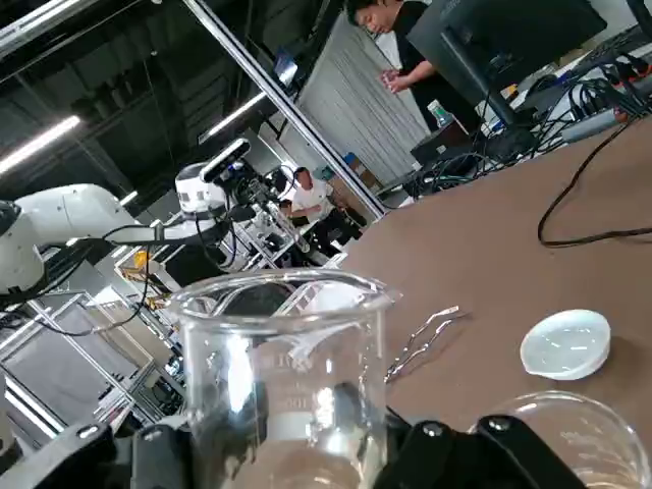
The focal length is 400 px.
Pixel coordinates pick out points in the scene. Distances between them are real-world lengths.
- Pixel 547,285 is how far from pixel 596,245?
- About 65 millimetres.
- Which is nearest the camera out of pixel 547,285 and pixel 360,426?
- pixel 360,426
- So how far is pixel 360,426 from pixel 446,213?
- ~815 millimetres
